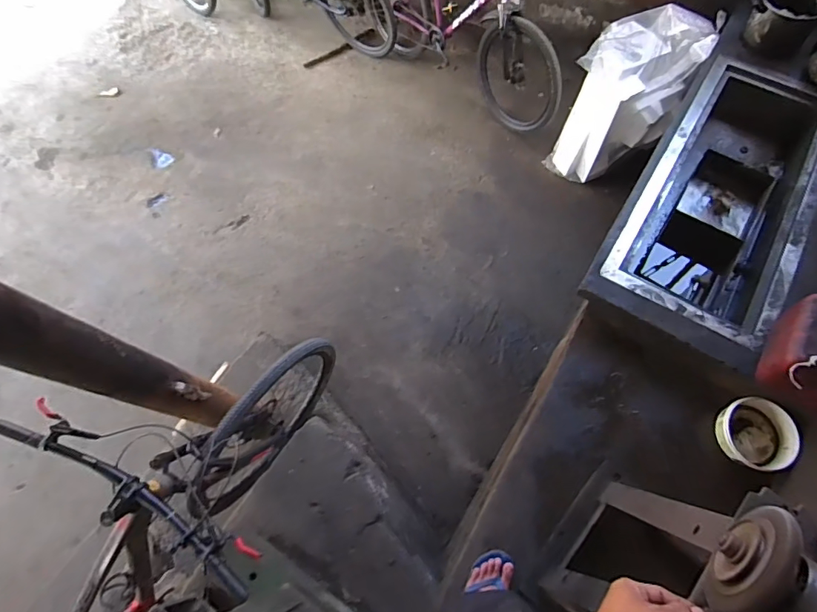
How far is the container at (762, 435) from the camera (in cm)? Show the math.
Endpoints: (713, 434), (800, 434)
True size ~ 26.1 cm
Size in the image = 800 - 713 = 87 px
Focal length ~ 460 px
Depth = focal length * true size / size in the image = 460 * 26.1 / 87 = 138.0 cm
